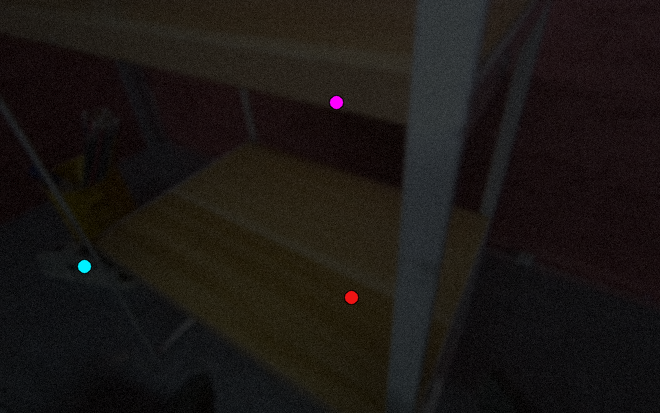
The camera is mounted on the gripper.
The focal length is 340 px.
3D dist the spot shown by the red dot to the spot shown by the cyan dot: 16.7 in
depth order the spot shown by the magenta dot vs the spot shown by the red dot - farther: the spot shown by the red dot
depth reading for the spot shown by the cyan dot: 18.7 in
